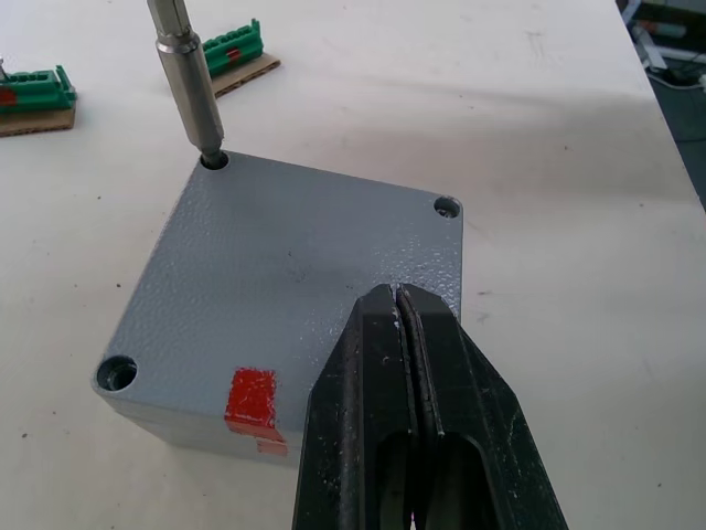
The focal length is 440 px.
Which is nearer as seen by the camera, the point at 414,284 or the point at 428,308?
the point at 428,308

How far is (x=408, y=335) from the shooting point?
3.11 inches

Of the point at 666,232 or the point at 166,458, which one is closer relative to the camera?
the point at 166,458

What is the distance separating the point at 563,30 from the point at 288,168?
276 mm

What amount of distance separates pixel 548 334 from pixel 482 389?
118mm

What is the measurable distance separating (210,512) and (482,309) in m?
0.12

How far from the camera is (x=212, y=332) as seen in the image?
0.09 m

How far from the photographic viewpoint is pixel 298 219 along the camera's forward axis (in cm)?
11.2

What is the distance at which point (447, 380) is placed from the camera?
0.211ft

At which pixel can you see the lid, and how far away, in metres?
(288,254), 0.106 metres

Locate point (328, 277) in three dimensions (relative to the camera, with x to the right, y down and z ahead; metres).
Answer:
(-0.006, 0.004, 0.104)

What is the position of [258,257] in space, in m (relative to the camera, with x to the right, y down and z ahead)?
(-0.023, -0.001, 0.105)

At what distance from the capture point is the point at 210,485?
0.424 ft

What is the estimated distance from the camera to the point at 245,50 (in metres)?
0.22

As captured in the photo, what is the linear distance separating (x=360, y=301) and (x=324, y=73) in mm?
189

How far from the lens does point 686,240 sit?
0.21m

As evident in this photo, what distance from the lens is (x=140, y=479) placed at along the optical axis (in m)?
0.13

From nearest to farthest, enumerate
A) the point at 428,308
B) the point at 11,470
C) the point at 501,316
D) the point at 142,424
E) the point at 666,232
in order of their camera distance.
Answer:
the point at 428,308 → the point at 142,424 → the point at 11,470 → the point at 501,316 → the point at 666,232
